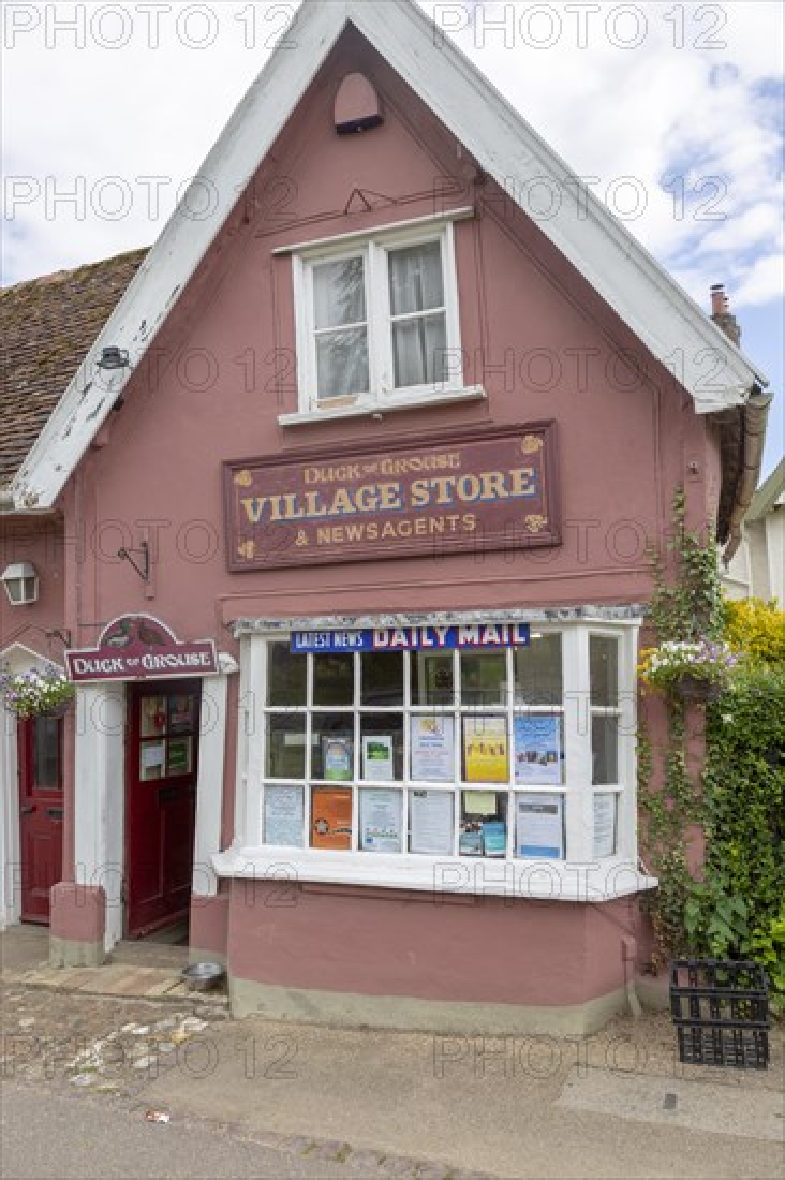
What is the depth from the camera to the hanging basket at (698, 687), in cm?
588.3
